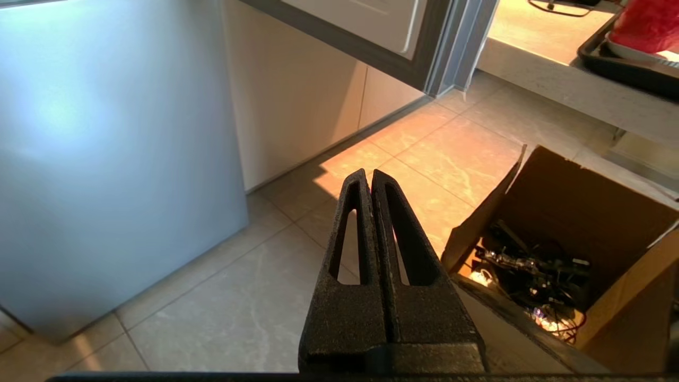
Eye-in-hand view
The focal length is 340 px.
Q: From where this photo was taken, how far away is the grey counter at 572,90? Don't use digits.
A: Three hundred seventy-three millimetres.
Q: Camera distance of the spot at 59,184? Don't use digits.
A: Six hundred sixty-eight millimetres.
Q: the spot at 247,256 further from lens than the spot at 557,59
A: Yes.
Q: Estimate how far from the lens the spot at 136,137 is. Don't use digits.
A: Seven hundred thirty-one millimetres.
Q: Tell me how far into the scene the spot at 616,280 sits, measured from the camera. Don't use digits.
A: One thousand sixty-five millimetres.
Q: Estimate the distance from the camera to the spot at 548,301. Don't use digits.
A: One thousand sixty-eight millimetres.
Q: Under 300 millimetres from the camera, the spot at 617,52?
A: No.
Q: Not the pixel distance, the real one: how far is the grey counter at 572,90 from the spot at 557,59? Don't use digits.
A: Thirty-eight millimetres.
